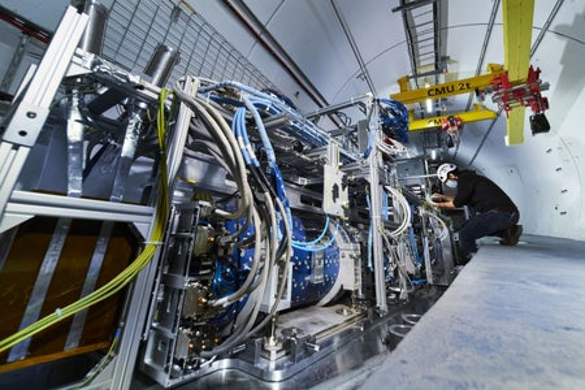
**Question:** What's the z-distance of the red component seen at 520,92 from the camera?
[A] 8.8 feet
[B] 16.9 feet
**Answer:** [A]

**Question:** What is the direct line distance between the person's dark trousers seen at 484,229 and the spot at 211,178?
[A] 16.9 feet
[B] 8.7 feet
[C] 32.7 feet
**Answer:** [B]

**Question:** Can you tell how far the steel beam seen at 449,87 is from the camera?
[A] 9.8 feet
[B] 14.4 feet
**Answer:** [A]

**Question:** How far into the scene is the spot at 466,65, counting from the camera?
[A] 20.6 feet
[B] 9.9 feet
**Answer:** [B]

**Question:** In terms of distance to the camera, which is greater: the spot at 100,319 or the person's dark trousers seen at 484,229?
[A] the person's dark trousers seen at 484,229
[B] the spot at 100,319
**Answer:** [A]

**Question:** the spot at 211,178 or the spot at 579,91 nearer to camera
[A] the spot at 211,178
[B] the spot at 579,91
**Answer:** [A]

